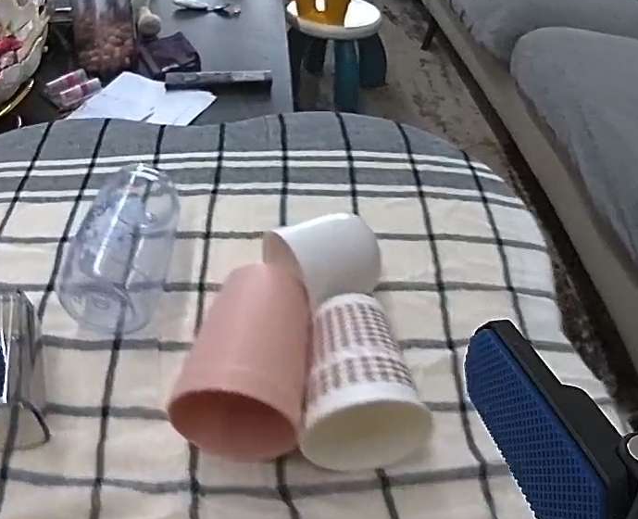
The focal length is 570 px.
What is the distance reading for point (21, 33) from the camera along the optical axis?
0.692m

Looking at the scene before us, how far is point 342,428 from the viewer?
0.300 m

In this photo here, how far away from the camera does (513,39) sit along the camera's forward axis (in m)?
1.145

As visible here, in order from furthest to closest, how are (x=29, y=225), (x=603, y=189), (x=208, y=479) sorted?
(x=603, y=189) → (x=29, y=225) → (x=208, y=479)

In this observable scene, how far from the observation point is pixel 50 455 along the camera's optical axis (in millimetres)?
306

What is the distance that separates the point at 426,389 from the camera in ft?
1.210

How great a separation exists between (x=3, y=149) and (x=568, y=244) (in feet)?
3.641

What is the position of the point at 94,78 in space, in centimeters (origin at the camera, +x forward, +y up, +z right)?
(74.7, 25.7, -32.1)

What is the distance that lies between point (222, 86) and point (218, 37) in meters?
0.188

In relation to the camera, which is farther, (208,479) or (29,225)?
(29,225)

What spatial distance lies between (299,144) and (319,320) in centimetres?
24.5

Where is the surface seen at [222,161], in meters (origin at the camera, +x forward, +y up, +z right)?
(0.517, 0.090, -0.089)

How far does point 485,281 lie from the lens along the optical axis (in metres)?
0.439

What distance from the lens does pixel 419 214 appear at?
1.600 feet

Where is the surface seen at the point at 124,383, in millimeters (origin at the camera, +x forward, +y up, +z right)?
(351, -83, -123)

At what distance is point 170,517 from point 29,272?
22.6 cm

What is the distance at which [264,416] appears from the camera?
1.048ft

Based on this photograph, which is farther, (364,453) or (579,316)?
(579,316)

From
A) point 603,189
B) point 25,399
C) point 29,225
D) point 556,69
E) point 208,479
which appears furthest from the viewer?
point 556,69

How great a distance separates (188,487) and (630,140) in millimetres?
792

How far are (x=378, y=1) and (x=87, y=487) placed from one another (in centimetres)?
224.9

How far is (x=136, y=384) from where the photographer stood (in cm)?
35.2
